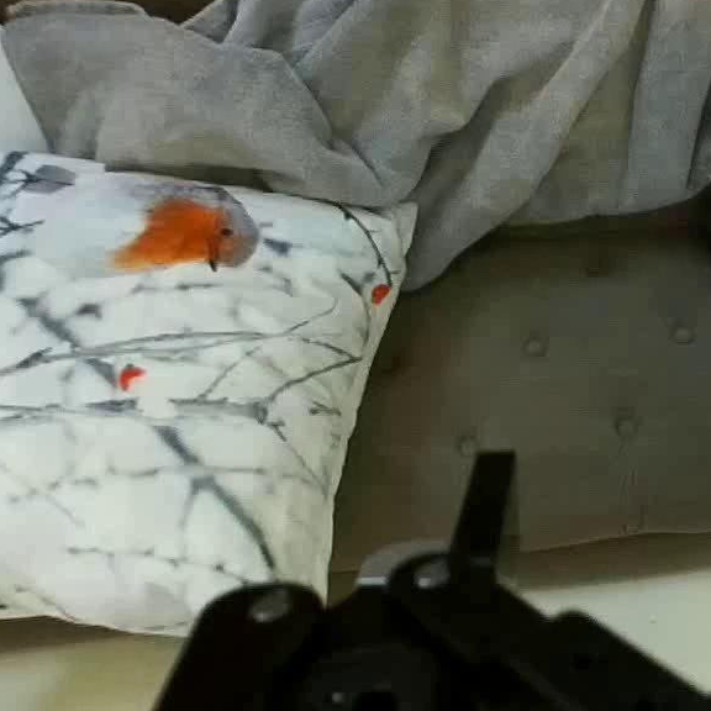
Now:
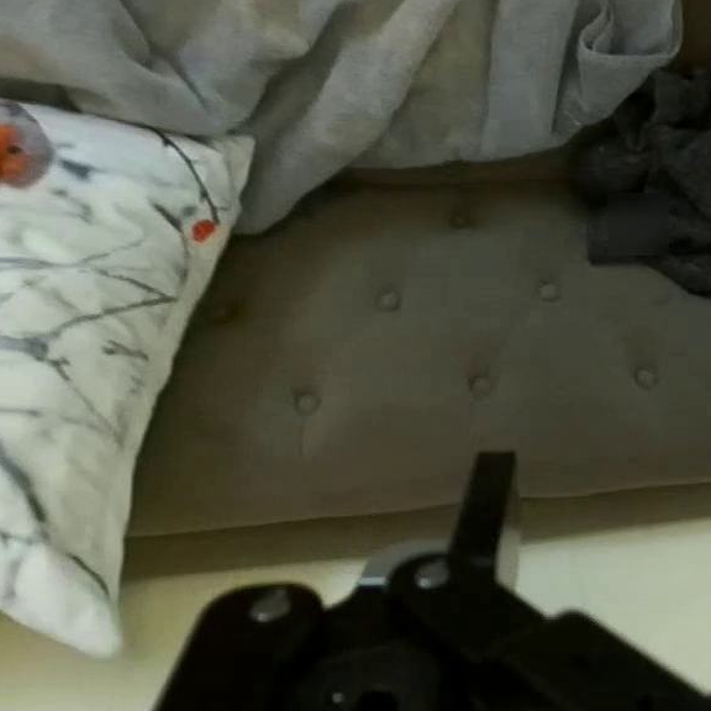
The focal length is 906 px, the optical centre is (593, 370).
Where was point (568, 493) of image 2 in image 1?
[709, 526]
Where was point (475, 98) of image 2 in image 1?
[617, 158]
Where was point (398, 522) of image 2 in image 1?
[549, 556]
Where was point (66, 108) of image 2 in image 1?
[260, 188]
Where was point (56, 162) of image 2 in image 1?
[260, 241]
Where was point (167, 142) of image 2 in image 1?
[348, 215]
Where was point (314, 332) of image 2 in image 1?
[470, 380]
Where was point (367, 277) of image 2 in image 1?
[514, 325]
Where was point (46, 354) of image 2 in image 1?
[266, 418]
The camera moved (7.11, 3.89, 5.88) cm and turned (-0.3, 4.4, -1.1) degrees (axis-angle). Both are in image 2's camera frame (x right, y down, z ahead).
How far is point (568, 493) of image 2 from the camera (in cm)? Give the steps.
Same point in image 1: (709, 526)
Lens distortion: small
Corrected for the turn = (709, 526) rotated by (0.3, -4.4, 1.1) degrees = (636, 522)
Disparity in x = 636 - 568 = 68 px
Pixels from centre = 636 - 593 = 43 px
Depth = (focal length · move right - pixels from centre · move ahead) / disparity = (906 · 7.11 - 43 · 5.88) / 68 = (6441.66 - 252.84) / 68 = 6188.82 / 68 = 91.0 cm
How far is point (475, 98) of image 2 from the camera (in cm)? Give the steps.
Same point in image 1: (617, 158)
Lens distortion: small
Corrected for the turn = (617, 158) rotated by (0.3, -4.4, 1.1) degrees = (551, 153)
Disparity in x = 551 - 475 = 76 px
Pixels from centre = 551 - 593 = -42 px
Depth = (focal length · move right - pixels from centre · move ahead) / disparity = (906 · 7.11 - (-42) · 5.88) / 76 = (6441.66 - (-246.96)) / 76 = 6688.62 / 76 = 88.0 cm
